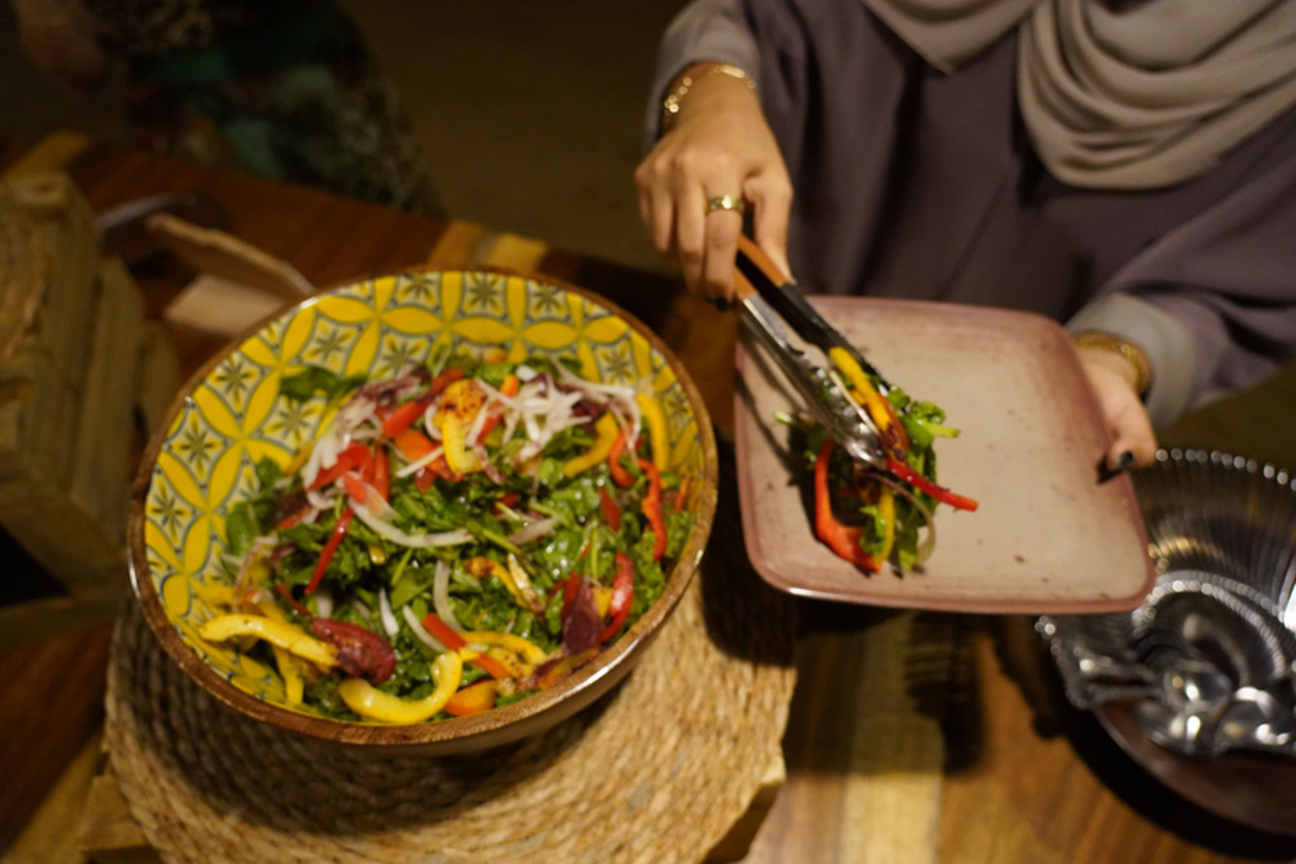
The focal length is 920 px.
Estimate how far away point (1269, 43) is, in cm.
53.8
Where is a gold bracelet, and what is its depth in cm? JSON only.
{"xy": [687, 85], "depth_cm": 60.5}
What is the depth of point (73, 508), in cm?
52.4
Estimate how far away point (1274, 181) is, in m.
0.566
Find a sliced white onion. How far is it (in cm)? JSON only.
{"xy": [410, 537], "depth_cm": 46.3}
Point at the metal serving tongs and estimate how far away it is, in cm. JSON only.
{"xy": [805, 373], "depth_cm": 47.5}
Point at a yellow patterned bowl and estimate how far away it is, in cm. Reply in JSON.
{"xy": [280, 427], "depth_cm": 52.6}
